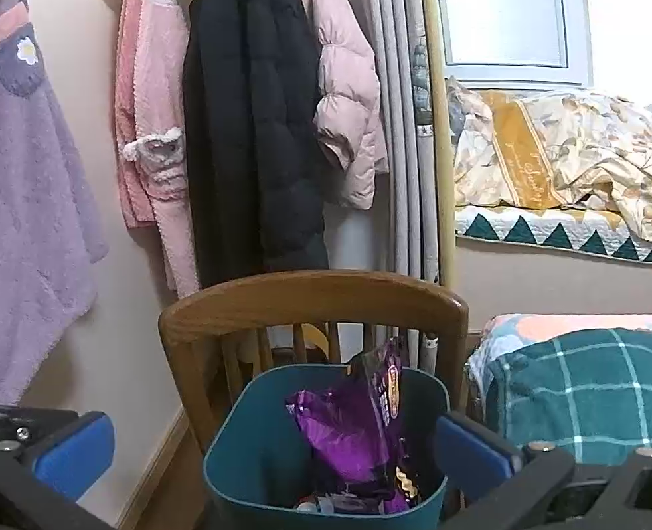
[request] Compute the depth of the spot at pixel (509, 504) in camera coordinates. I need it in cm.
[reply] 6.9 cm
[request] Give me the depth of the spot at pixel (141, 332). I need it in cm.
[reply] 129.2 cm
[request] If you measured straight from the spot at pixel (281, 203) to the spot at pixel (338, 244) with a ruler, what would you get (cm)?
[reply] 65.7 cm
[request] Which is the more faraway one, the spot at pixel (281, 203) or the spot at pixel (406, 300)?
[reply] the spot at pixel (281, 203)
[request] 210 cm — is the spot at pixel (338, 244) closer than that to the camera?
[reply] yep
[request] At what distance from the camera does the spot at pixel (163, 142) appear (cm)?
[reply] 111.4 cm
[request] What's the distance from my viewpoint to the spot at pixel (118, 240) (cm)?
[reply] 119.0 cm
